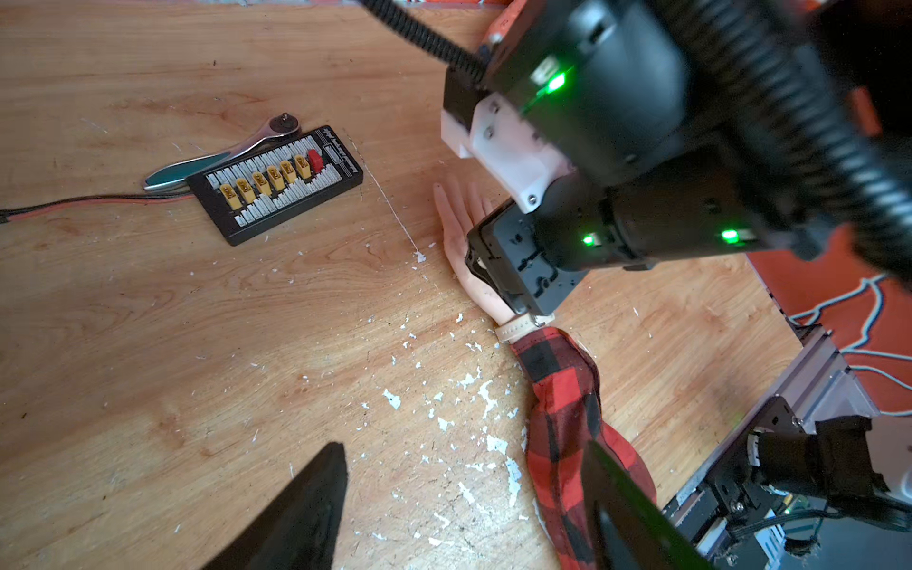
How far across, left or right, is the plaid sleeve from the jaws (inches)? Something like 3.8 inches right.
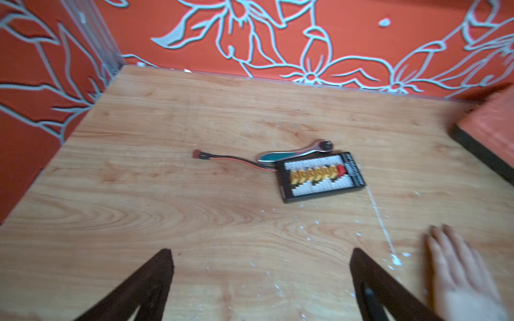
How far across, left or right, is the connector board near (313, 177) from the jaws (inches)? Something like 3.4 inches right.
